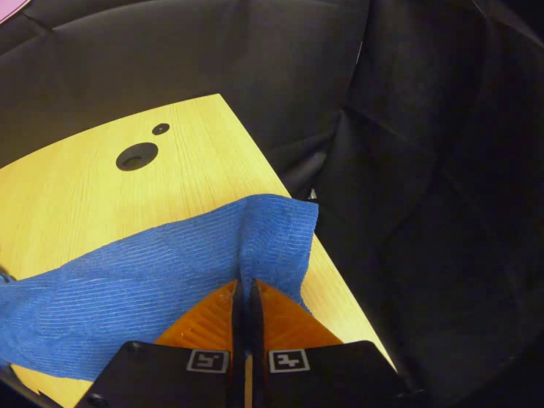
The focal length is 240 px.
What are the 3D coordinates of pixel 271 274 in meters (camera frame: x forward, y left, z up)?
(0.145, 0.000, -0.052)

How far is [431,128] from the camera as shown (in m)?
0.328

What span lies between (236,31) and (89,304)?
0.423 m

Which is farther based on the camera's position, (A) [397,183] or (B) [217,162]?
(A) [397,183]

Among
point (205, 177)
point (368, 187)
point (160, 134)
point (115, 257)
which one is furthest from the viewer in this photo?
point (368, 187)

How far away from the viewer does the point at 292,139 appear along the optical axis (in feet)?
1.721

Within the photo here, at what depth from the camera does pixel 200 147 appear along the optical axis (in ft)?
0.750

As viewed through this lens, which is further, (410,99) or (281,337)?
(410,99)

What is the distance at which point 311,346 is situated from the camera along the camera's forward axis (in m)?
0.079

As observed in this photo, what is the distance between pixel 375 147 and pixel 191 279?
468mm

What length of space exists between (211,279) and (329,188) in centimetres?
57.0

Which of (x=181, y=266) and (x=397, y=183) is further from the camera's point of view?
(x=397, y=183)

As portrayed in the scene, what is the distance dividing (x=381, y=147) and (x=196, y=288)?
0.465 metres

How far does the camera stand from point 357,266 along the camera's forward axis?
65.7cm

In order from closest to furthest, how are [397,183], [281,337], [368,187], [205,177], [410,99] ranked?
[281,337] → [205,177] → [410,99] → [397,183] → [368,187]

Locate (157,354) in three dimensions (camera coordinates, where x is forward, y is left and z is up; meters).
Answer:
(0.060, 0.038, -0.063)

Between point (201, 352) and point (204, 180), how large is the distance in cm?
15.9

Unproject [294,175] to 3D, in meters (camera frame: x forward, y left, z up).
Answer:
(0.655, -0.066, 0.090)

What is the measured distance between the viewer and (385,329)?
45.5 centimetres

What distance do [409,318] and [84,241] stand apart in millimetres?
622

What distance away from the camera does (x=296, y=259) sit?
153 millimetres

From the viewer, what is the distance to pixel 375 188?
51.1cm

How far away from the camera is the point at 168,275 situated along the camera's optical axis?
0.453ft
